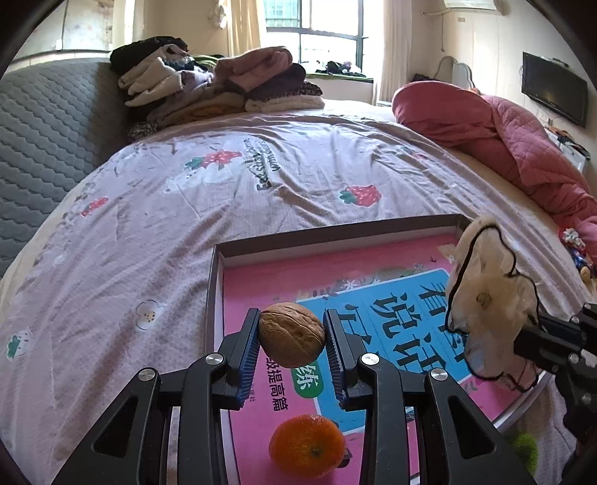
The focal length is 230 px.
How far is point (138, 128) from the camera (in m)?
0.786
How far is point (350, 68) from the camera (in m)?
2.199
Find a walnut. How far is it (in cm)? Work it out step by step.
Location: (291, 332)
Edges: (259, 335), (324, 335)
Apparent span = 324 - 259 = 65 px
Real span ≈ 3.1 cm
Distance from the camera = focal length * real span / apparent span = 230 * 3.1 / 65 = 11.0 cm
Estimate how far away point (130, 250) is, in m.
0.231
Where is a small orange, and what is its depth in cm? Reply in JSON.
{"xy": [308, 445], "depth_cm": 8.4}
